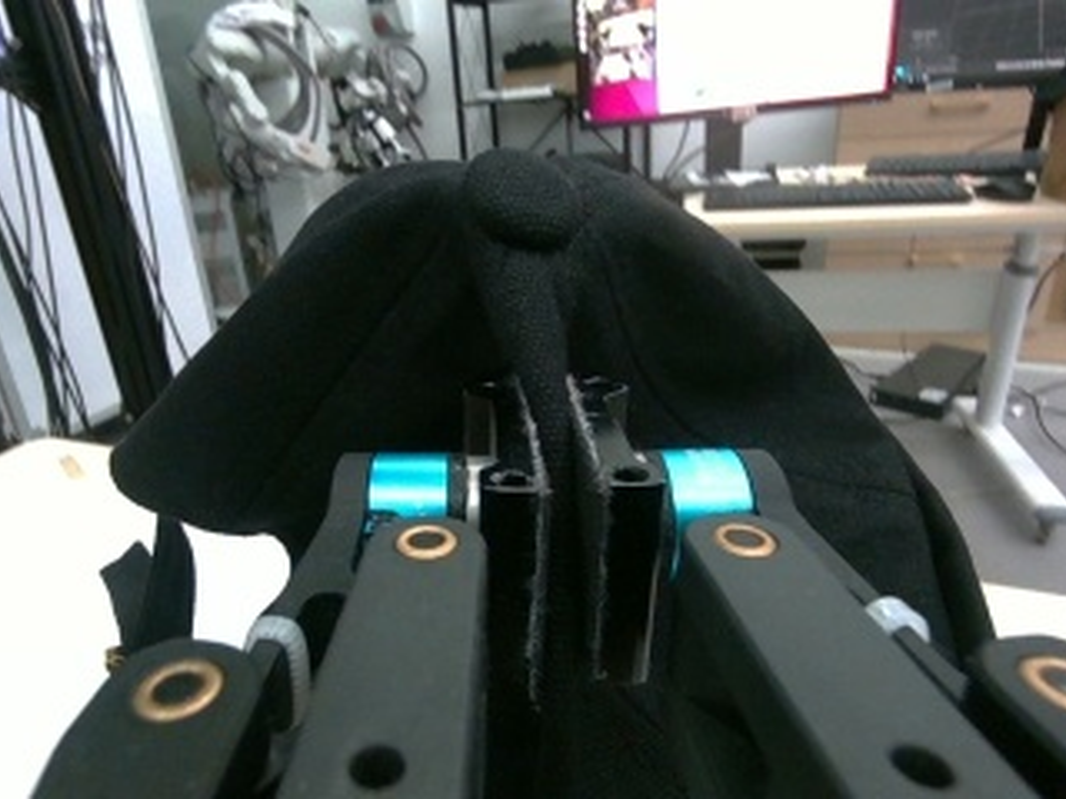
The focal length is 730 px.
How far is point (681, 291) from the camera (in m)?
0.110
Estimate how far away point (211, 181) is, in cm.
296.5
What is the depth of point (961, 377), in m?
2.010
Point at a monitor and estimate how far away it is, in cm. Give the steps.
Position in the image: (681, 58)
Edges: (581, 63), (891, 63)
Span in the image = 891 - 581 = 310 px
Physical span ≈ 61.2 cm
Distance from the camera = focal length · physical span / span in the image = 730 · 61.2 / 310 = 144.1 cm
